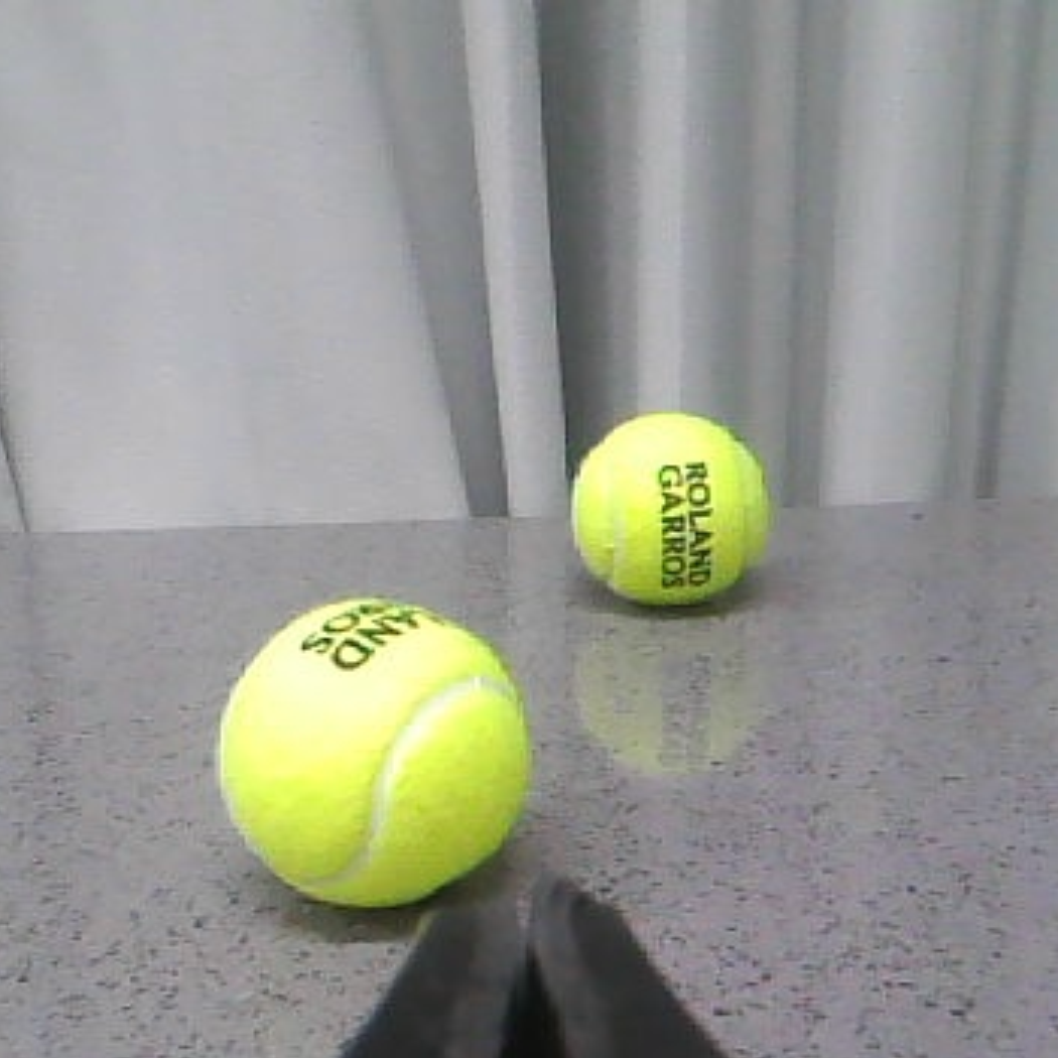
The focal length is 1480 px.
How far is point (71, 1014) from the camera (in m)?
0.30
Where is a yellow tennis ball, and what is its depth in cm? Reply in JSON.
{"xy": [373, 748], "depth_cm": 30.2}
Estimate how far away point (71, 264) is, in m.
0.63
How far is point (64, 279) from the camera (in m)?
0.63
